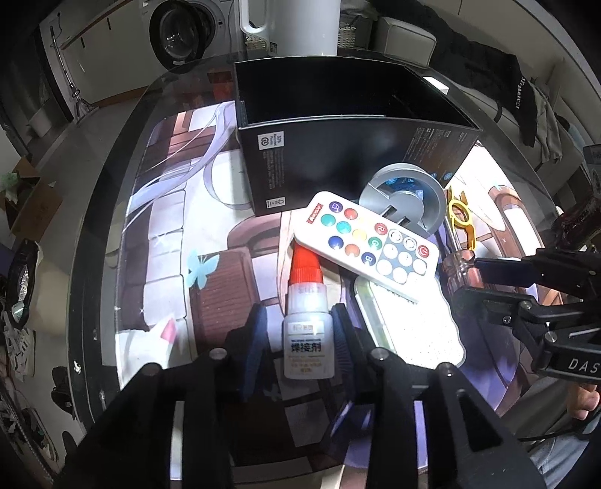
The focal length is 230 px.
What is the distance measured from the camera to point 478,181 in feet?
0.624

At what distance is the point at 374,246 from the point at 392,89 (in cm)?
18.5

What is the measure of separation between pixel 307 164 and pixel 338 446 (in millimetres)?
162

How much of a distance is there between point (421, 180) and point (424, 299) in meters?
0.070

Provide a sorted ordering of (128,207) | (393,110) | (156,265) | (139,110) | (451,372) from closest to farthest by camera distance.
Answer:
1. (451,372)
2. (156,265)
3. (128,207)
4. (393,110)
5. (139,110)

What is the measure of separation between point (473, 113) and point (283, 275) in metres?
0.468

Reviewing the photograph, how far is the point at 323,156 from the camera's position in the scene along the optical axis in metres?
0.119

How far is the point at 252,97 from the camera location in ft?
0.573

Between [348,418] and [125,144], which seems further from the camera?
[125,144]

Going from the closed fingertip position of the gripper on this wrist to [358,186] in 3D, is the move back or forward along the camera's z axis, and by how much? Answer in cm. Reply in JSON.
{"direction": "forward", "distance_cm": 2.1}

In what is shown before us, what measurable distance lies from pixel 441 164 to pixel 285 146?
0.410 ft

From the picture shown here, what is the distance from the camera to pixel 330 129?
0.103 meters

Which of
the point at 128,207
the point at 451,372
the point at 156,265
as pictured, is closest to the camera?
the point at 451,372

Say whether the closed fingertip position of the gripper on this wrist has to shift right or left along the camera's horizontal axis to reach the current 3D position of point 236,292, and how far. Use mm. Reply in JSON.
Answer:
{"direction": "left", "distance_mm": 37}

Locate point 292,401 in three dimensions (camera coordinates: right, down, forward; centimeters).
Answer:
(-0.4, 8.2, 10.7)

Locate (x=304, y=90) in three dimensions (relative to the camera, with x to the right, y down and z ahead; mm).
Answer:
(5, -149, 179)

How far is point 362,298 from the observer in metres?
0.123

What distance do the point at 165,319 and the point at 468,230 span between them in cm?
23.8

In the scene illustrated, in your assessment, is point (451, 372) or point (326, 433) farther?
point (326, 433)

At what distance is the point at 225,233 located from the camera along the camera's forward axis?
150mm

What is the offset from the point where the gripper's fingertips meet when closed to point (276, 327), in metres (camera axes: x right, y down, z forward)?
(-0.012, 0.009, -0.005)

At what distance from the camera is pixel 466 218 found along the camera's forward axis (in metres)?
0.163

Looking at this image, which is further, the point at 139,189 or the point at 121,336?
the point at 139,189

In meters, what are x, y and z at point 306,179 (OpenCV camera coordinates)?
(0.004, -0.042, 0.133)

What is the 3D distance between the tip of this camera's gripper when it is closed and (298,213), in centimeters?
6.6

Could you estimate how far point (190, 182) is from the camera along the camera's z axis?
170 mm

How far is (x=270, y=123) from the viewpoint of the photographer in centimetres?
9.3
